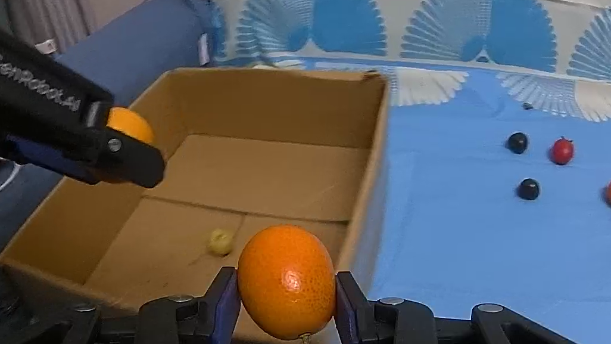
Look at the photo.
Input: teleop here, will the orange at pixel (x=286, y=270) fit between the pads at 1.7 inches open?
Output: Yep
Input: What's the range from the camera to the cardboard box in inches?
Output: 22.1
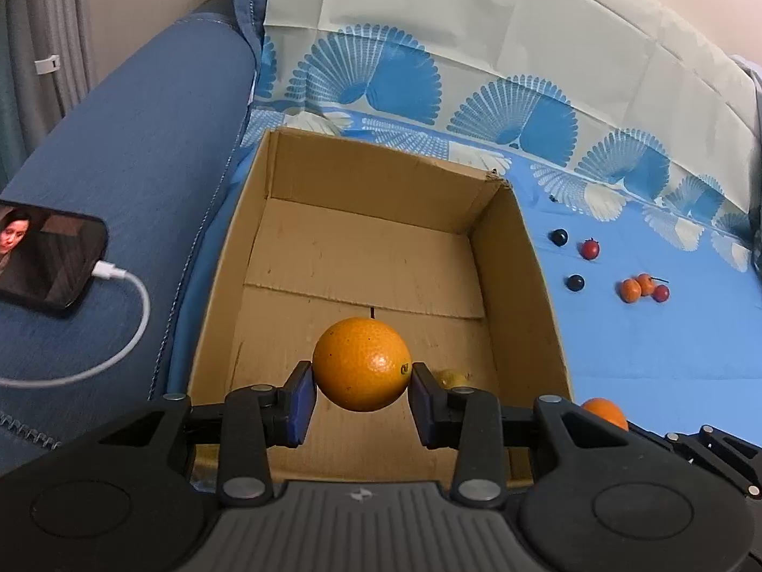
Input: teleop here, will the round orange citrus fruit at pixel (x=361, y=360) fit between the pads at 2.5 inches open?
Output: Yep
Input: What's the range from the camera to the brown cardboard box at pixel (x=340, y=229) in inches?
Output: 18.2
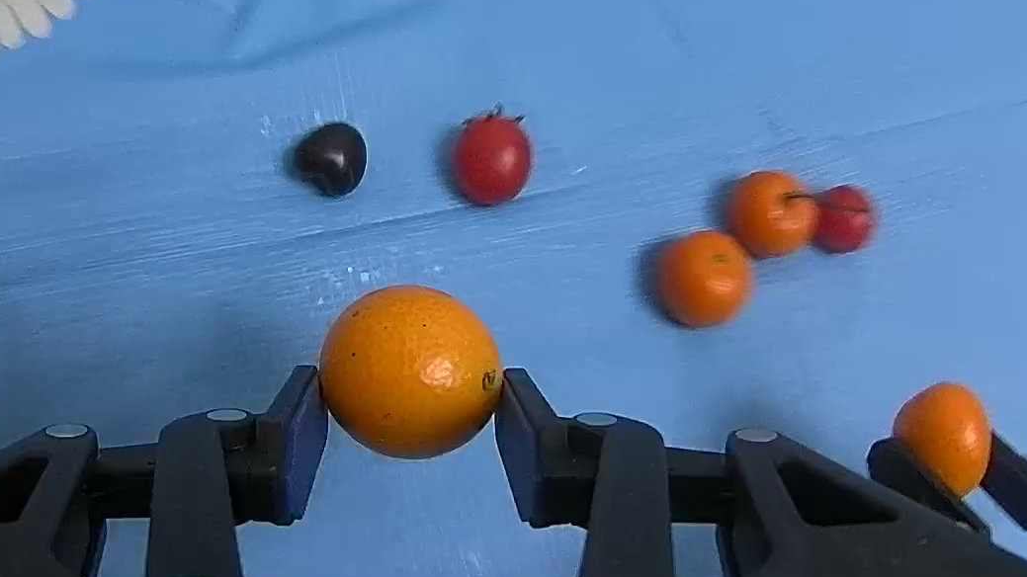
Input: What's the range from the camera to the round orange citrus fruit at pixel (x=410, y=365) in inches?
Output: 5.1
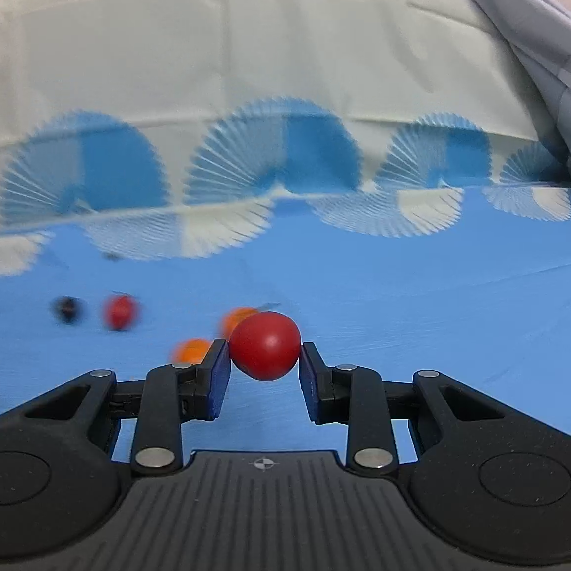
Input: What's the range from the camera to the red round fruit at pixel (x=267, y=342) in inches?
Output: 5.0
